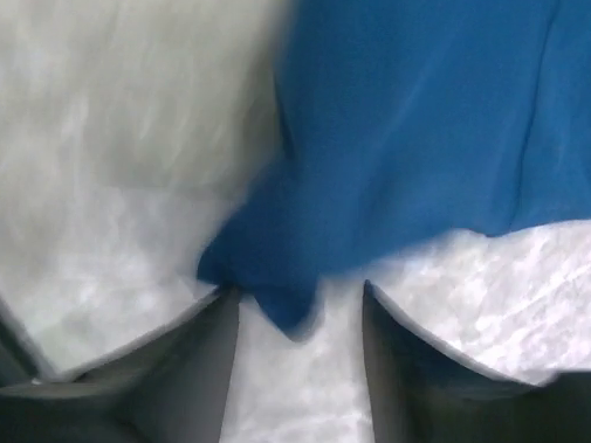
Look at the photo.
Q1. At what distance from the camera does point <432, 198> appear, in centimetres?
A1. 19.0cm or so.

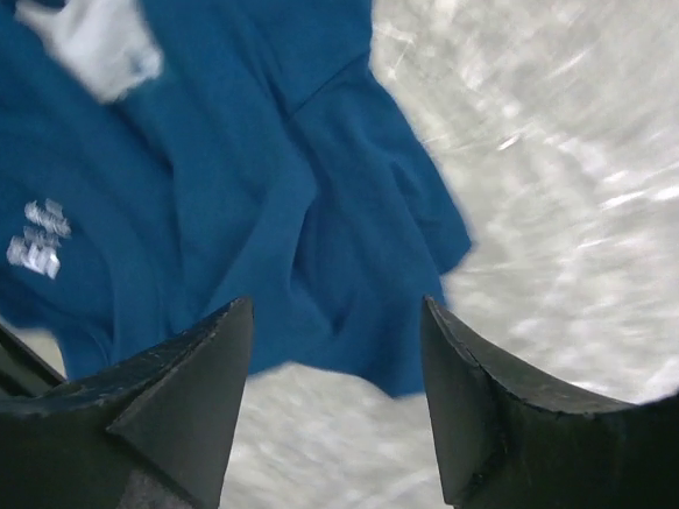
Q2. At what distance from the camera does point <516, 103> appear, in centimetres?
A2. 27.0cm or so.

